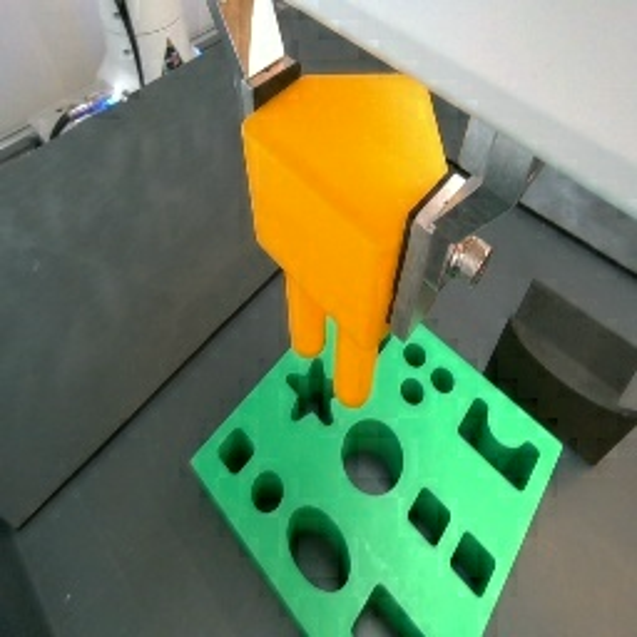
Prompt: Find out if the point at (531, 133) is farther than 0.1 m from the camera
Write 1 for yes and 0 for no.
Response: 0

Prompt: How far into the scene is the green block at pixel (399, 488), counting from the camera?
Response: 0.319 m.

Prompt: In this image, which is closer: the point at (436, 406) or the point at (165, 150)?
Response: The point at (436, 406).

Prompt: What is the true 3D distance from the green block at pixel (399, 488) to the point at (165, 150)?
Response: 0.385 m.

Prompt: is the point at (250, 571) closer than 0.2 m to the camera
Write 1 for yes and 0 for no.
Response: 0

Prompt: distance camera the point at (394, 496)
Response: 0.316 m.

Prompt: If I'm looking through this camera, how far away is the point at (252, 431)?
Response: 0.344 m.

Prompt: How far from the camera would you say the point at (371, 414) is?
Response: 0.352 m.

